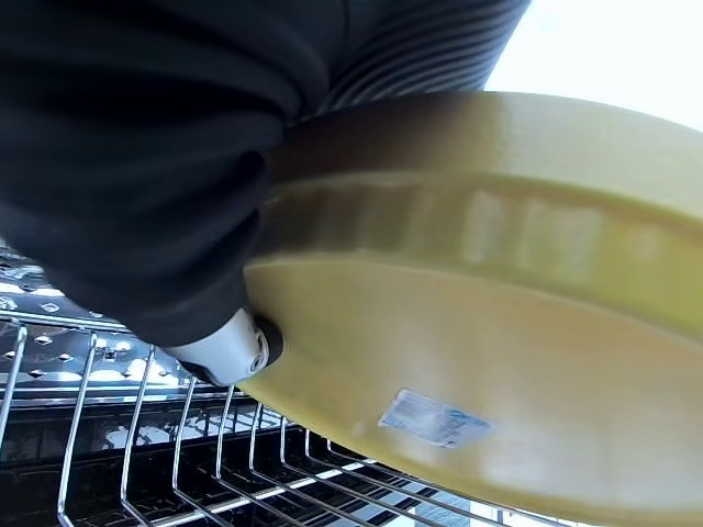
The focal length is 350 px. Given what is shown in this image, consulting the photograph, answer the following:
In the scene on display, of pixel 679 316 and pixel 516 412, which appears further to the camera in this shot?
pixel 516 412

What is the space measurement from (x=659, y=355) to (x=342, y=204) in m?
0.104

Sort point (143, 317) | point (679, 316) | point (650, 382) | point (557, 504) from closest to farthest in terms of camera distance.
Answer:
point (679, 316), point (143, 317), point (650, 382), point (557, 504)

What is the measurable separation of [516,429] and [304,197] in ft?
0.487

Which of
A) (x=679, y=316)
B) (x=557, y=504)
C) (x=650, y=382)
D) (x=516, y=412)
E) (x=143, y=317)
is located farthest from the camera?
(x=557, y=504)

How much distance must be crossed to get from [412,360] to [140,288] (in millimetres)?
103

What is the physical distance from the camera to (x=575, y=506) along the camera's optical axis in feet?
0.594

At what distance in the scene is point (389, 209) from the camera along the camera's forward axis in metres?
0.063

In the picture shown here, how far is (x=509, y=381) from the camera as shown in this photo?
134 millimetres

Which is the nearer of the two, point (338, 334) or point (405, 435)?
point (338, 334)

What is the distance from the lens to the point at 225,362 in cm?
9.9

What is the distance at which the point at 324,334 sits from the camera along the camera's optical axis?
5.33 inches

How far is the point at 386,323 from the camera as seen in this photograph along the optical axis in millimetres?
122

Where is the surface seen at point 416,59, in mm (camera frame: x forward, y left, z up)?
(69, -16, 44)

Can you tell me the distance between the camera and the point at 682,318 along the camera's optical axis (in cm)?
5.0

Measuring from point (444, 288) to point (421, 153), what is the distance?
52 mm

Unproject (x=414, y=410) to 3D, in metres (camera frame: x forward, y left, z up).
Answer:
(0.167, -0.038, -0.062)

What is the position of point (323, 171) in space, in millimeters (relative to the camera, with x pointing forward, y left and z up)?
(71, 2, 22)

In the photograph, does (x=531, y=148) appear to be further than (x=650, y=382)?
No

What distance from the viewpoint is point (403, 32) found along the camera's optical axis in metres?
0.062

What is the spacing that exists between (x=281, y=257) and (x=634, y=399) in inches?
5.09

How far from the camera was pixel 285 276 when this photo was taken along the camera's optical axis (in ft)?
0.372

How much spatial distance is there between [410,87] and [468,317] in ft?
0.231
